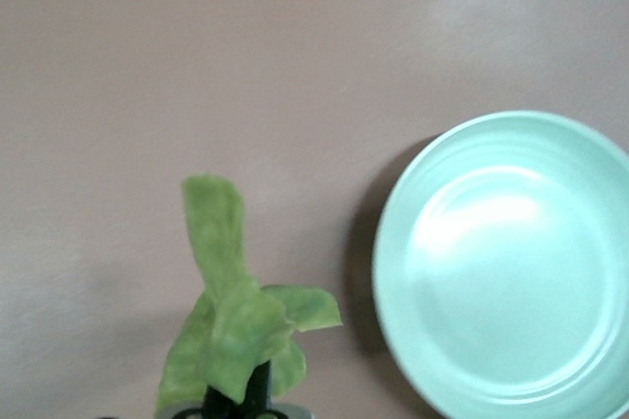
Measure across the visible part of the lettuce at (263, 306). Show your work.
Physical size ~ 4.4 cm
Edges: (199, 299), (339, 316)
Apparent size = sqrt((339 - 199)**2 + (316 - 299)**2) = 141 px
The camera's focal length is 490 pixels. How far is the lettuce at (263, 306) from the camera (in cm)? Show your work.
Distance = focal length * physical size / apparent size = 490 * 4.4 / 141 = 15.3 cm
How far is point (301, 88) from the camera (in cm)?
31.3
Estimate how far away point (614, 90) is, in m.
0.342
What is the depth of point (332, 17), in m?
0.321
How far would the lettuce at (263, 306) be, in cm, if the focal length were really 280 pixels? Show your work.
Distance = focal length * physical size / apparent size = 280 * 4.4 / 141 = 8.7 cm
